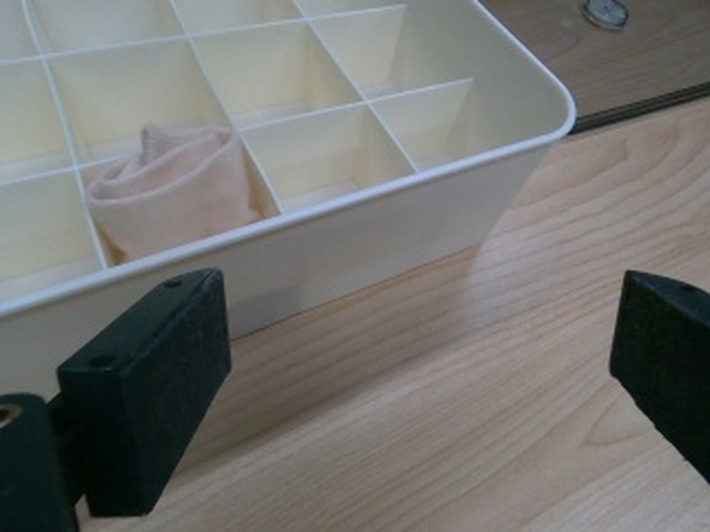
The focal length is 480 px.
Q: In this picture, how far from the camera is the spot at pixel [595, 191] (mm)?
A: 269
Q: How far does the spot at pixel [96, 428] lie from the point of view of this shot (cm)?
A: 6.3
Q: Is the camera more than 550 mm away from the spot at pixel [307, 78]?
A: no
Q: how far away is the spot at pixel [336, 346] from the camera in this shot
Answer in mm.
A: 199
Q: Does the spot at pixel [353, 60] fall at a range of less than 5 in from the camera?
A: no
